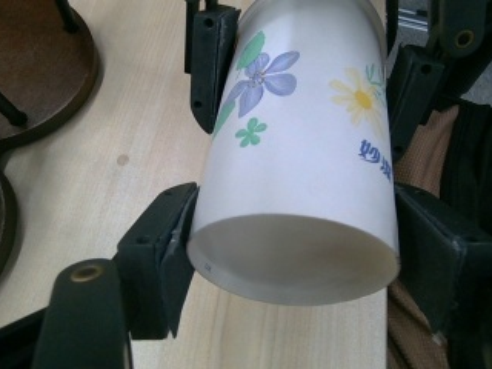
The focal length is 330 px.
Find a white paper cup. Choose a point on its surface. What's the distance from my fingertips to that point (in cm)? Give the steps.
Where the fingertips would meet: pixel (288, 206), depth ≈ 11.4 cm
White paper cup: pixel (292, 245), depth ≈ 6.9 cm
Ahead = object depth - fingertip depth = 6.9 - 11.4 = -4.5 cm
Right of the fingertips ≈ -0.3 cm
Down from the fingertips ≈ 0.5 cm
Straight-line distance = √(ahead² + right² + down²) = √((-4.5)² + (-0.3)² + 0.5²) = 4.5 cm
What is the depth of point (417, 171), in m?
0.28
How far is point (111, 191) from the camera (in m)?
0.17
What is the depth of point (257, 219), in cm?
6.4
